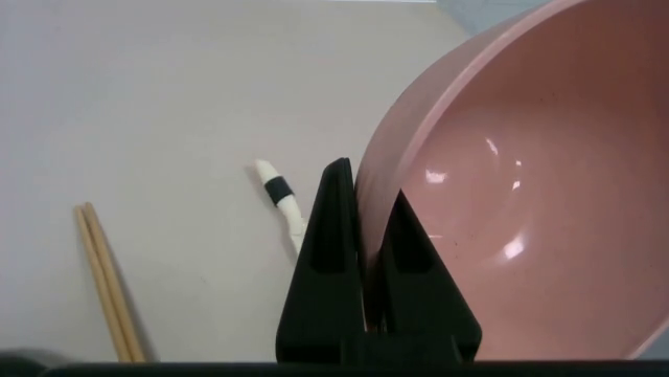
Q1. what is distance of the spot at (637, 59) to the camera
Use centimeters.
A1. roughly 11.9cm

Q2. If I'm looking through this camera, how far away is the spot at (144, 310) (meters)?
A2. roughly 0.275m

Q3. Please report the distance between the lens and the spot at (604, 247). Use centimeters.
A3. roughly 15.4cm

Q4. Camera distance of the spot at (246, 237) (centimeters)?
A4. roughly 33.4cm

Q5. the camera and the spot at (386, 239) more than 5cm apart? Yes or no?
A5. yes

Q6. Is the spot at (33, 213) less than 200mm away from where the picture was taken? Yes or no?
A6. no

